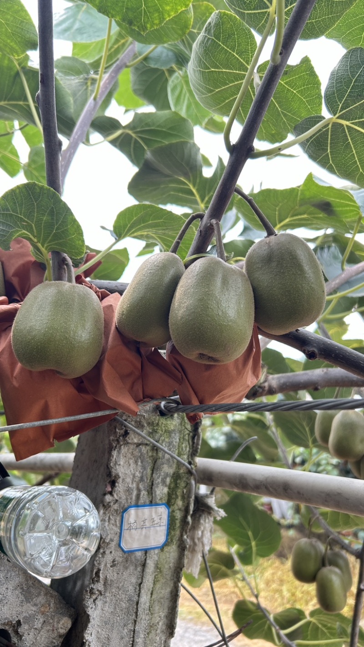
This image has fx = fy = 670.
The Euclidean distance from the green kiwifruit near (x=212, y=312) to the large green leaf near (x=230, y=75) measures 220 millimetres.
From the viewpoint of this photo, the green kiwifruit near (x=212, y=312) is 385 millimetres away.
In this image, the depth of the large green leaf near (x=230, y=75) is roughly 507 millimetres.
